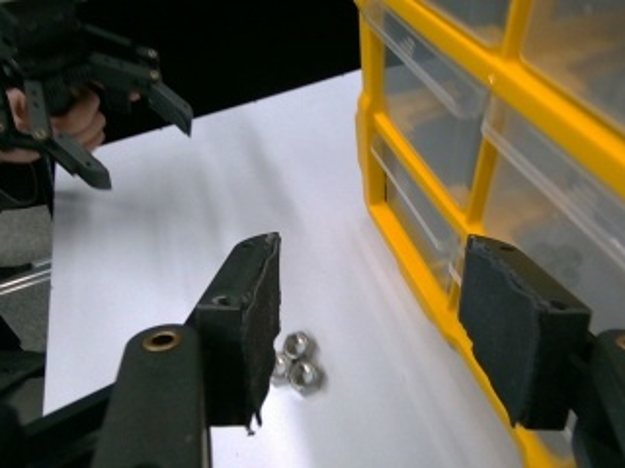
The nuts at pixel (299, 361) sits 314 millimetres from the camera.
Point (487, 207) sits 218 millimetres from the camera.
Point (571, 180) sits 150 millimetres from the camera.
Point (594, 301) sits 165 millimetres from the camera.
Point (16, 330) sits 1109 millimetres from the camera.
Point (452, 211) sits 244 millimetres from the camera.
